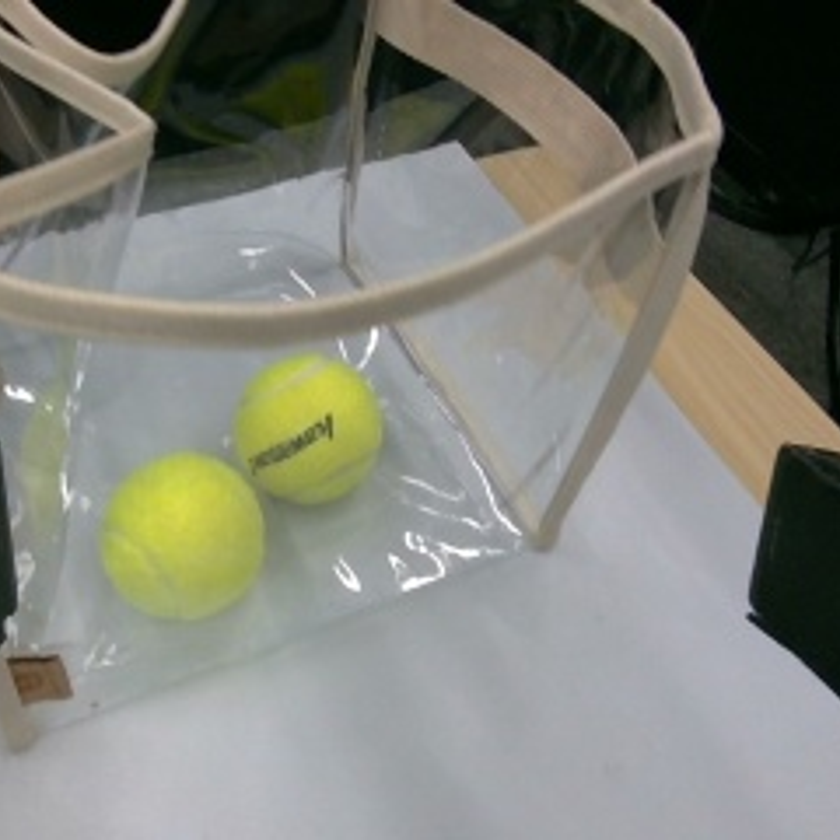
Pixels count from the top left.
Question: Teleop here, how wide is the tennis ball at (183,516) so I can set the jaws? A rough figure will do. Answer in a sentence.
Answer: Side to side, the width of the tennis ball at (183,516) is about 6 centimetres.

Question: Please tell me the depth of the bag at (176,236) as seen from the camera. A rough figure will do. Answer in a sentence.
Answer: The bag at (176,236) appears at a camera distance of 46 centimetres.

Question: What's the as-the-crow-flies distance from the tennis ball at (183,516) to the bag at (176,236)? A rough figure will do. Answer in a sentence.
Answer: The segment joining the tennis ball at (183,516) and the bag at (176,236) has a length of 23 centimetres.

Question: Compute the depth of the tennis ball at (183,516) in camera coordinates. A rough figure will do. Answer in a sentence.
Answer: The distance between the lens and the tennis ball at (183,516) is 29 centimetres.

